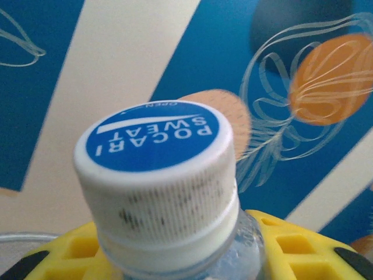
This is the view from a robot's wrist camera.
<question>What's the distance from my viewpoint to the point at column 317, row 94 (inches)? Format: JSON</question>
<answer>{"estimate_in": 15.5}</answer>
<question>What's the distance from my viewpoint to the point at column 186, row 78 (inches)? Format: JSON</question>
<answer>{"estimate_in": 13.5}</answer>
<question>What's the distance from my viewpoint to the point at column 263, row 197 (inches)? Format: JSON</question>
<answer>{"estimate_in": 19.5}</answer>
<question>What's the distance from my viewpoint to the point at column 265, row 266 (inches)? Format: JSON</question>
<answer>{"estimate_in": 2.2}</answer>
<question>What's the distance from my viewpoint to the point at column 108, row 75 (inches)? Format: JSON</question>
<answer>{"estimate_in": 12.6}</answer>
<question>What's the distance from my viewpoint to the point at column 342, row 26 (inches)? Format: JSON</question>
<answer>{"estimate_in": 13.5}</answer>
